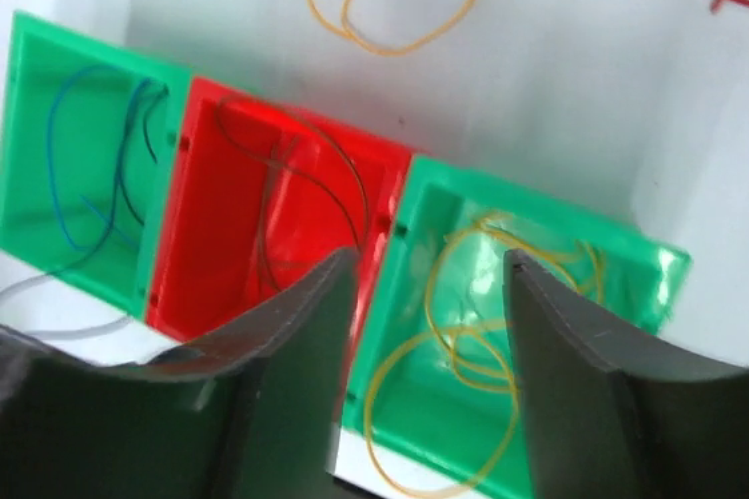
Input: Is the green bin at [96, 75] less than 700 mm from where the fingers end?
a. No b. Yes
Output: b. Yes
